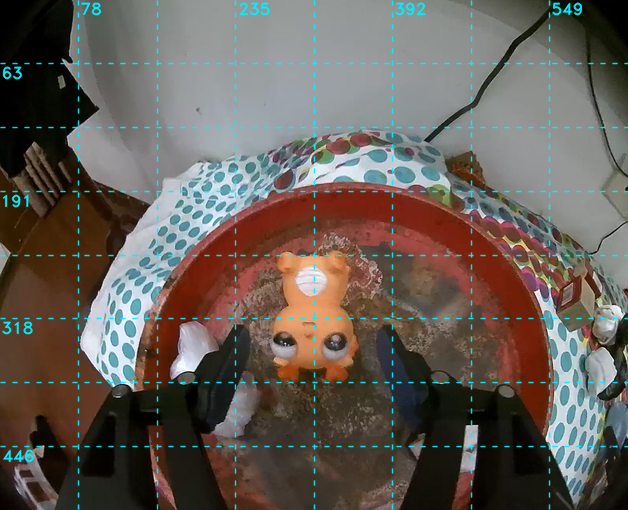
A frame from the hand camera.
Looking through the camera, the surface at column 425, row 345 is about seventeen centimetres away.
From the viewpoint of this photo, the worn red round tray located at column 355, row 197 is twenty-two centimetres away.
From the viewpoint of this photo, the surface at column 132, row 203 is ninety-eight centimetres away.
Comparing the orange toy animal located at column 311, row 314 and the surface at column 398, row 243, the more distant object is the surface at column 398, row 243.
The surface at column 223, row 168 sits forty-six centimetres from the camera.
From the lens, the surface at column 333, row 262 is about sixteen centimetres away.
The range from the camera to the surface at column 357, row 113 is thirty-two centimetres.
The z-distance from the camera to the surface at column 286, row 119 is thirty-seven centimetres.
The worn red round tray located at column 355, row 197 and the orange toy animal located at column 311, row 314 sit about twelve centimetres from each other.
